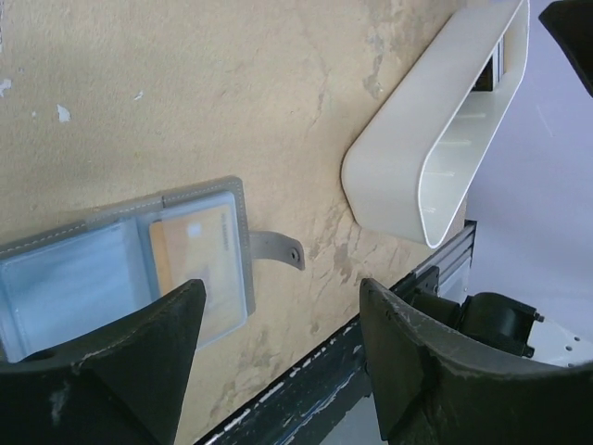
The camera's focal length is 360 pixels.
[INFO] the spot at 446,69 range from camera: 0.35 m.
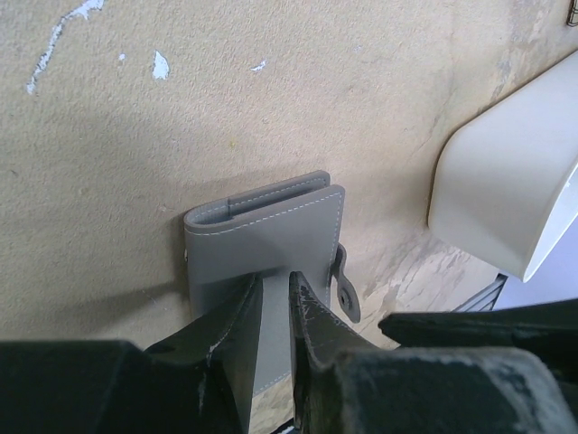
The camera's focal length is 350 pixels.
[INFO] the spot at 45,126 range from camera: 0.09 m.
